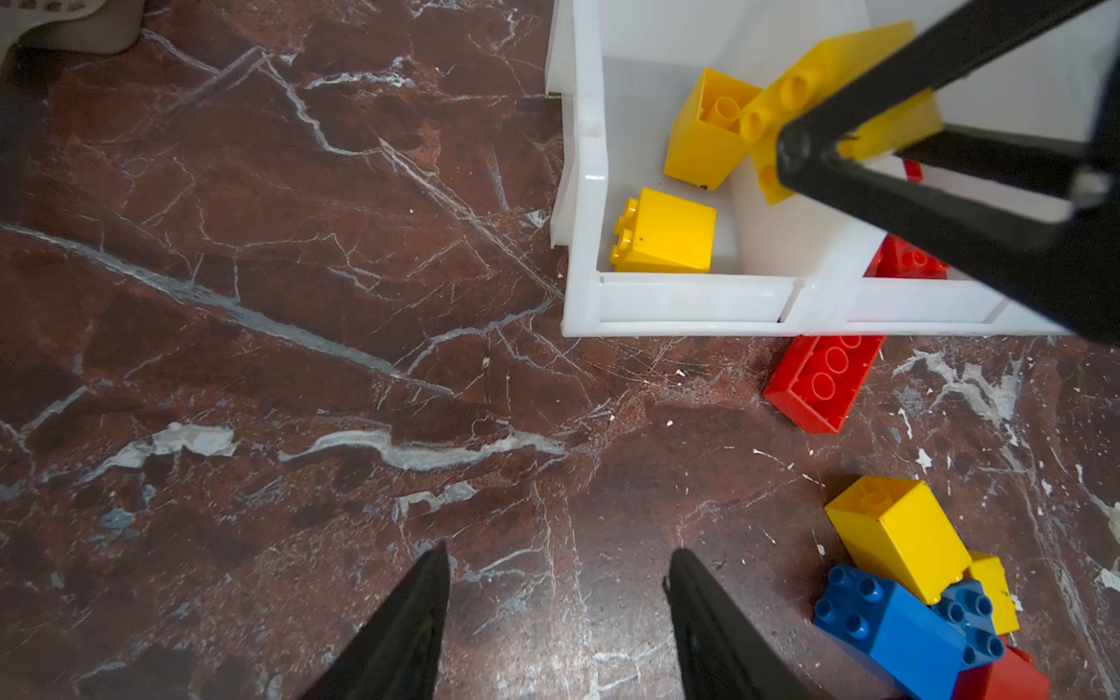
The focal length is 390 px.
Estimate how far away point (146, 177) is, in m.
0.187
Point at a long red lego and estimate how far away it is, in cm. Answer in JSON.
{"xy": [818, 380], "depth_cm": 20.0}
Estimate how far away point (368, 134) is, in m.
0.209
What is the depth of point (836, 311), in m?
0.183
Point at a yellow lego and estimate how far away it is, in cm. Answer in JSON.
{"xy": [888, 518], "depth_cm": 17.6}
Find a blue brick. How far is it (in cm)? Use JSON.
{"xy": [892, 633], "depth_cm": 16.5}
